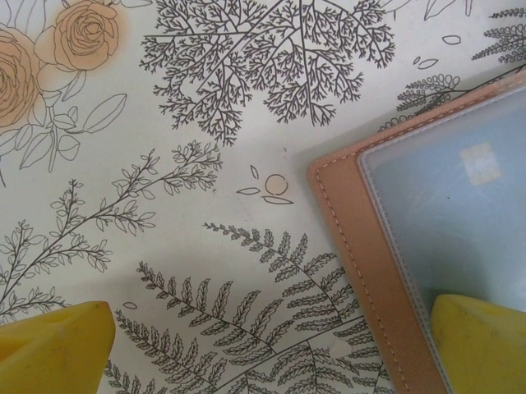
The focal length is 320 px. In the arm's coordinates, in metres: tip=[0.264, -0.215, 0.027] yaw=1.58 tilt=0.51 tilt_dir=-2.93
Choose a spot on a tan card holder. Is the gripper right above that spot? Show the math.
Tan card holder: pixel (339, 184)
Going straight down, the gripper lands at: (276, 301)
Gap right in the picture: about 0.021 m
Gap up in the picture: about 0.038 m
Picture right, in the arm's axes = (cos(yaw), sin(yaw)) = (cos(1.58), sin(1.58)) = (-0.009, 1.000)
Picture up, in the arm's axes = (-sin(yaw), cos(yaw)) = (-1.000, -0.009)
Move = gap right * picture right + gap up * picture up = 0.021 * (-0.009, 1.000) + 0.038 * (-1.000, -0.009) = (-0.038, 0.021) m
Target = tip + move = (0.264, -0.215) + (-0.038, 0.021) = (0.226, -0.194) m
Distance to move = sqrt((-0.038)^2 + 0.021^2) = 0.043 m
Lined up (within 0.02 m)? 0.043 >= 0.02, so no
